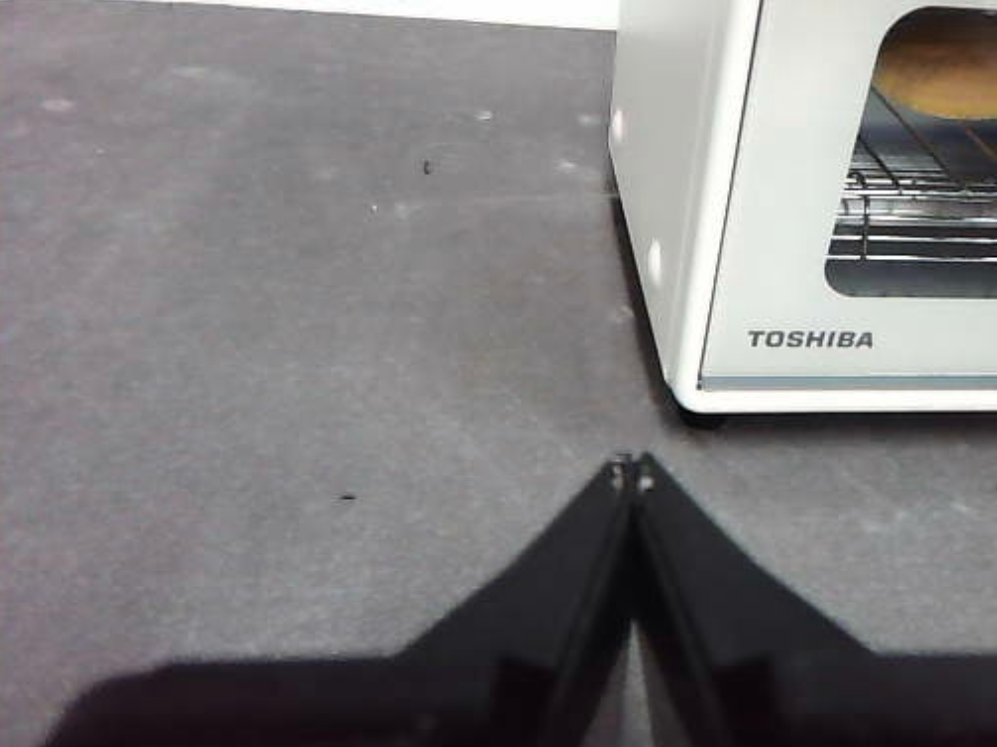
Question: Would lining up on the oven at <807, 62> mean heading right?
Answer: yes

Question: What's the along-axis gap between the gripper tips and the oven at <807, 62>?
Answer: 0.133 m more.

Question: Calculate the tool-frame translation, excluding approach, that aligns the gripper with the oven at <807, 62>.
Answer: Move the gripper 0.044 m right and 0.048 m up.

